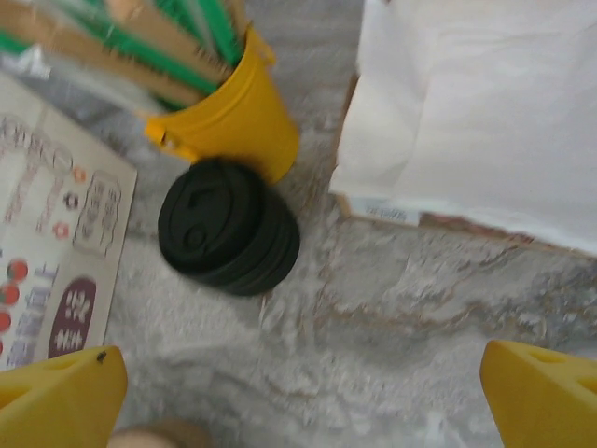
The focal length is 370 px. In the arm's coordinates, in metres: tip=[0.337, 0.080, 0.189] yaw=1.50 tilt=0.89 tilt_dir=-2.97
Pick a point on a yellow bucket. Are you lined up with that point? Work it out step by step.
Yellow bucket: pixel (233, 122)
Where the gripper would land if lowered vertically: (375, 374)
Offset right in the image: about -0.068 m
Offset up in the image: about 0.154 m
Image right, in the arm's axes = (cos(yaw), sin(yaw)) = (cos(1.50), sin(1.50)) = (0.071, 0.997)
Image up, in the arm's axes = (-sin(yaw), cos(yaw)) = (-0.997, 0.071)
Move = offset right * image right + offset up * image up = -0.068 * (0.071, 0.997) + 0.154 * (-0.997, 0.071) = (-0.158, -0.057) m
New position = tip + move = (0.337, 0.080) + (-0.158, -0.057) = (0.179, 0.023) m
Distance to move = sqrt((-0.158)^2 + (-0.057)^2) = 0.168 m
Lined up (within 0.02 m)? 0.168 >= 0.02, so no
